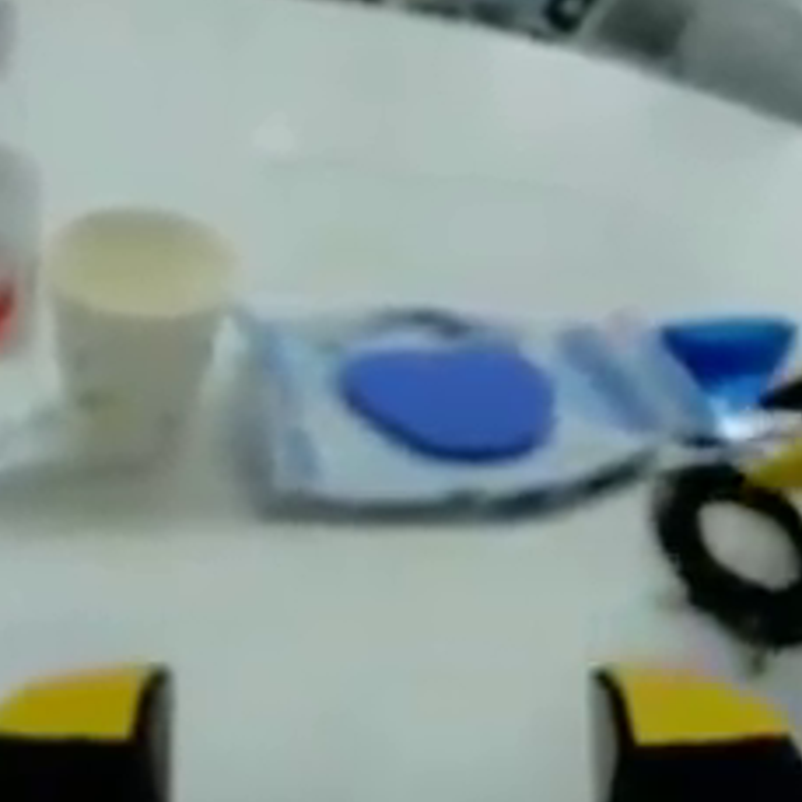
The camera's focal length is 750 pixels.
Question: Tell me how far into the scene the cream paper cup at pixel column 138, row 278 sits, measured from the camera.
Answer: 9.7 in.

